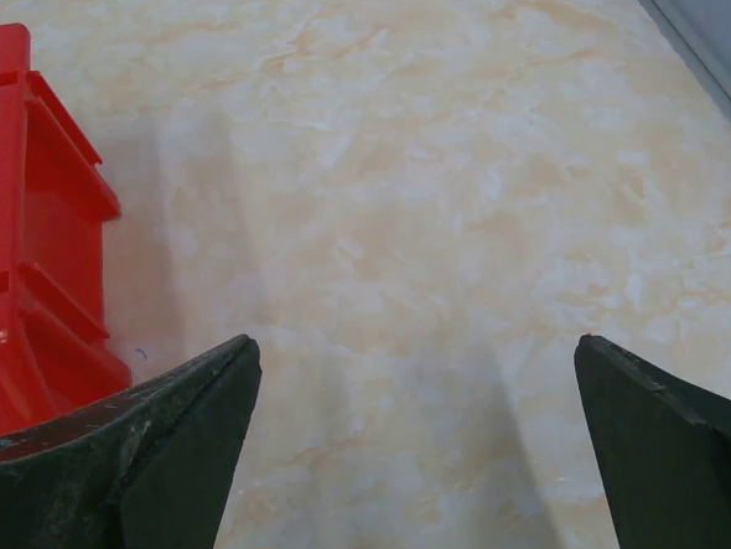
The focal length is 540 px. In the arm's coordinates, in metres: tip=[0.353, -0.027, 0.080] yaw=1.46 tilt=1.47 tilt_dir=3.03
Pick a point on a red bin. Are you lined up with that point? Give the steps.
Red bin: at (13, 201)
Going straight down, the gripper lands at: (423, 426)
Gap right in the image ≈ -0.124 m
Gap up in the image ≈ 0.042 m
Image right, in the arm's axes = (cos(yaw), sin(yaw)) = (cos(1.46), sin(1.46)) = (0.111, 0.994)
Image up, in the arm's axes = (-sin(yaw), cos(yaw)) = (-0.994, 0.111)
Move = gap right · image right + gap up · image up = -0.124 · (0.111, 0.994) + 0.042 · (-0.994, 0.111) = (-0.056, -0.119) m
Target = tip + move = (0.353, -0.027) + (-0.056, -0.119) = (0.297, -0.146) m
Distance to move = √((-0.056)² + (-0.119)²) = 0.132 m
Lined up (within 0.02 m)? 0.132 ≥ 0.02, so no
